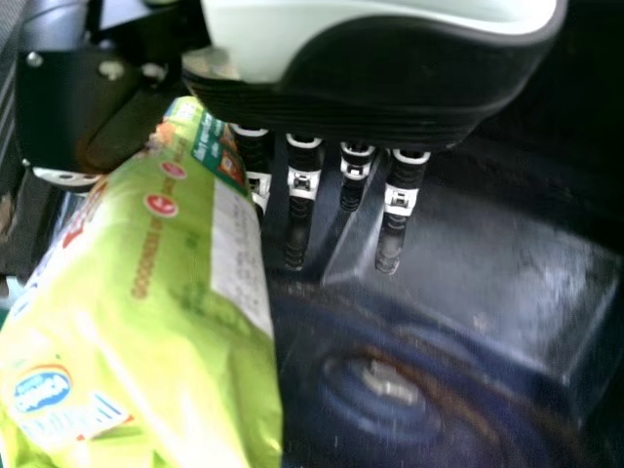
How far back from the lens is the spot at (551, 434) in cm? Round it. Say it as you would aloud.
nineteen centimetres
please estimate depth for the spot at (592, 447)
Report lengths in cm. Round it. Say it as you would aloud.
seventeen centimetres
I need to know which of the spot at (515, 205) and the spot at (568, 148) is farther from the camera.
the spot at (515, 205)
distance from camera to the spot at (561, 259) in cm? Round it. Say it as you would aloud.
twenty-six centimetres
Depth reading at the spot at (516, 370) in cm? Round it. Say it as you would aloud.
twenty-six centimetres
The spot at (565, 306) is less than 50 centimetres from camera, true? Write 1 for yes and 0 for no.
1
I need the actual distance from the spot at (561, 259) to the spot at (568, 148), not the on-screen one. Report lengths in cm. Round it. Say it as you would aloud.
eleven centimetres
